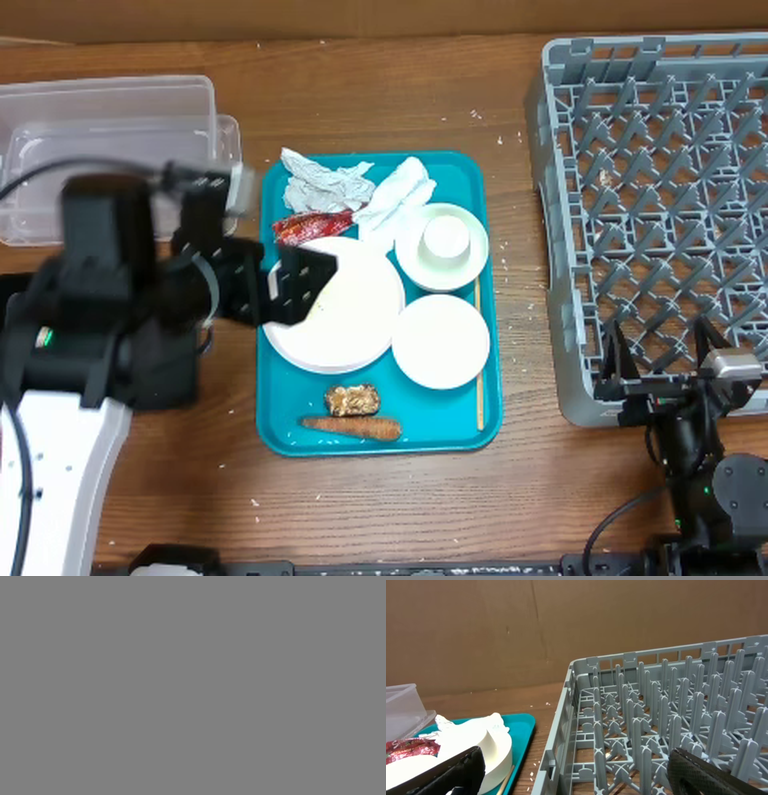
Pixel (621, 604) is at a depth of 52.8cm.
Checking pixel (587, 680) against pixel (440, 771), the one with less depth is pixel (440, 771).
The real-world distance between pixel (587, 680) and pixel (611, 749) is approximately 21.9cm.
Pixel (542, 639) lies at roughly 59.1cm from the camera.
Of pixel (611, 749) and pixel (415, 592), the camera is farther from pixel (415, 592).
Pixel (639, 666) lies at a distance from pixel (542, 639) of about 30.2cm.
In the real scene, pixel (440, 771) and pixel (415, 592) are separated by 72.3cm, point to point.
